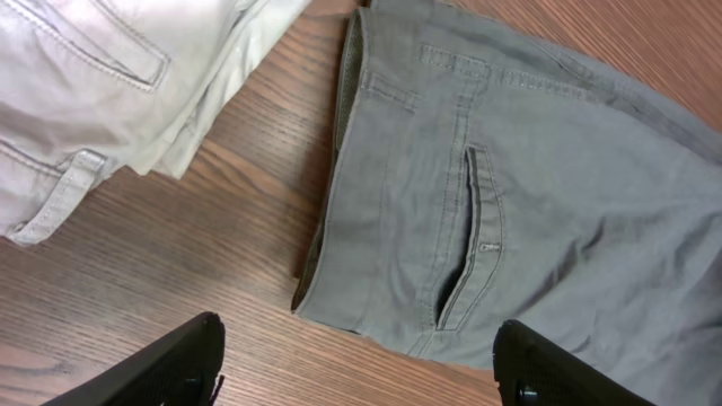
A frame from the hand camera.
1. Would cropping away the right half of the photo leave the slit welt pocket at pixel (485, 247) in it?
No
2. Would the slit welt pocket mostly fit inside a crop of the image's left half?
No
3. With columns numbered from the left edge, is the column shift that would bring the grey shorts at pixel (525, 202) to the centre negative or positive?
Negative
